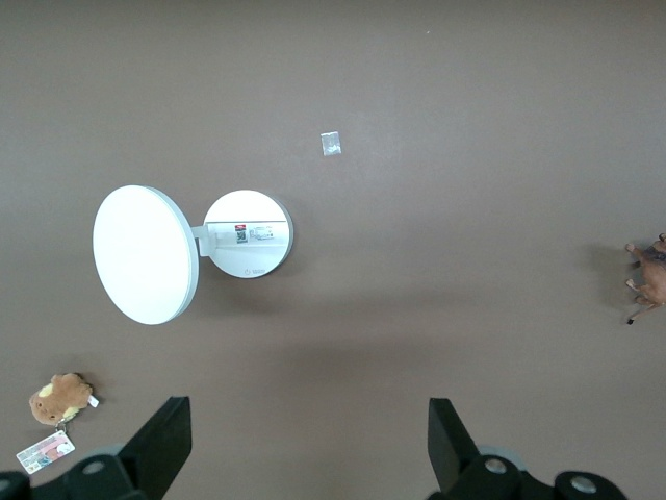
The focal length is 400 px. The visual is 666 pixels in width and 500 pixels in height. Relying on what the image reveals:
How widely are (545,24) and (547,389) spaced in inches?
19.60

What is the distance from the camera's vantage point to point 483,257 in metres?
0.56

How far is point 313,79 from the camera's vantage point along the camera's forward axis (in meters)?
0.54

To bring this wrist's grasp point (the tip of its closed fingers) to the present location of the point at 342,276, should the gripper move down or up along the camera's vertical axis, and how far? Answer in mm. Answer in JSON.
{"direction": "up", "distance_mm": 31}

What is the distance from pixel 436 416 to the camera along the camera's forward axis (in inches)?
5.33

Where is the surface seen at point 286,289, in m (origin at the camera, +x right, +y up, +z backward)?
(-0.071, -0.049, -0.576)

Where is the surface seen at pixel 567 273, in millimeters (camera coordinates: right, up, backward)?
(322, -26, -557)

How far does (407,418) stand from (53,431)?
54.0 cm

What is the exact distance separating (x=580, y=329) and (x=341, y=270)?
0.35m

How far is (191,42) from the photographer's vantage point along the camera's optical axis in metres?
0.54

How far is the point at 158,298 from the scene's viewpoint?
33.0cm

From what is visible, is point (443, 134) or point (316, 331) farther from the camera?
point (316, 331)

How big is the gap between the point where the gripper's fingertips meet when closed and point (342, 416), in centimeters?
46.3

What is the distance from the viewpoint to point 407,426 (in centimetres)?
59.0

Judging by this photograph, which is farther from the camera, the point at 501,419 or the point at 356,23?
the point at 501,419

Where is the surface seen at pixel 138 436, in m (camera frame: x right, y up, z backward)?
(-0.059, -0.055, -0.120)

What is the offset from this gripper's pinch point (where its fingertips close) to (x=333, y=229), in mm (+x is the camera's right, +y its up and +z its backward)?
(7, 97, -400)

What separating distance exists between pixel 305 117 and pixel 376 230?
0.599 ft

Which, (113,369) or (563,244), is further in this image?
(113,369)

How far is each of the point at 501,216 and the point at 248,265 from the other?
1.151 ft

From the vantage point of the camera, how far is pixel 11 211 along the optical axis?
0.58 meters

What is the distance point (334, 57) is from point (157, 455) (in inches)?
20.87

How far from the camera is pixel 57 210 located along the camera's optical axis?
57.7cm

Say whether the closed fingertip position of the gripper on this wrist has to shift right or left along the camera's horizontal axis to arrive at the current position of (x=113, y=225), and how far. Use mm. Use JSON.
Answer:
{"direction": "left", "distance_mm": 177}

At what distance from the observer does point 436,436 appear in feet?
0.45
